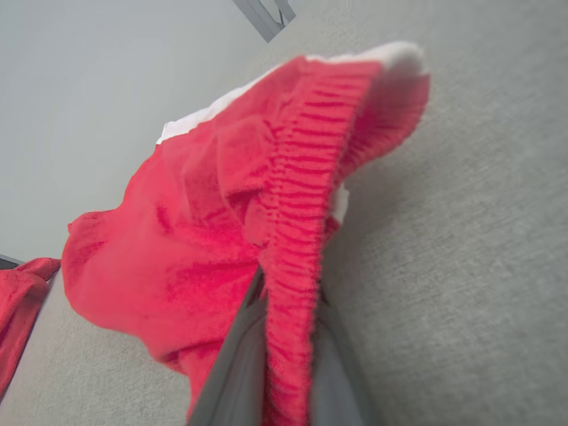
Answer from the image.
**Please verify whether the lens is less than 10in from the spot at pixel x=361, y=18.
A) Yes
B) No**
A)

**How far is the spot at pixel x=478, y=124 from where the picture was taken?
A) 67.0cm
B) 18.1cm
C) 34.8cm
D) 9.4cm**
D)

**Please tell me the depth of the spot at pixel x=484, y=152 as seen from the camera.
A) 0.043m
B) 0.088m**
B)

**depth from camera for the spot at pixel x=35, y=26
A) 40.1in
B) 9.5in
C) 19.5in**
C)

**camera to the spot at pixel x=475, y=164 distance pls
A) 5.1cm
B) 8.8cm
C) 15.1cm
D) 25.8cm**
B)

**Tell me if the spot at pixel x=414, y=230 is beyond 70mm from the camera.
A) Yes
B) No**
A)

